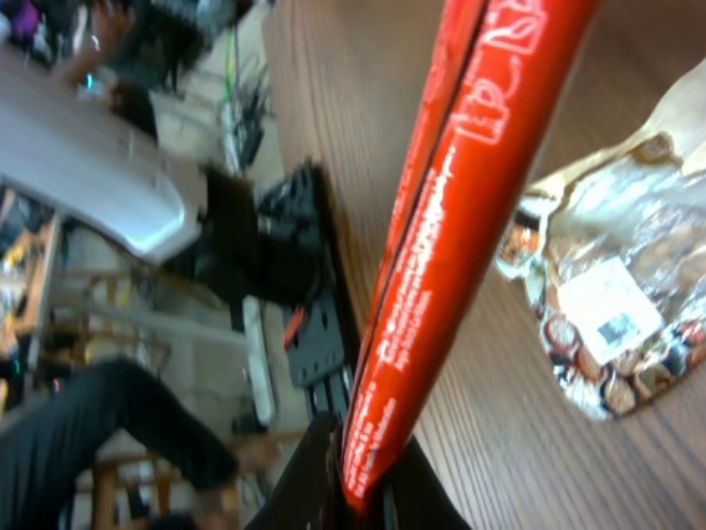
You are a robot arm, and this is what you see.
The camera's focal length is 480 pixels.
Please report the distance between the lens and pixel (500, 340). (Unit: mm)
Approximately 330 mm.
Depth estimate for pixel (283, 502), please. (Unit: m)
Approximately 0.061 m.
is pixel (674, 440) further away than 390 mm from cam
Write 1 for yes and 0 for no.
0
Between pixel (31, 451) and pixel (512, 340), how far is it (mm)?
Approximately 1309 mm.
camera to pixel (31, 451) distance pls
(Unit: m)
Approximately 1.186 m.
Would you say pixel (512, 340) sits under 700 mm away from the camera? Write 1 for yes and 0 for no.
1
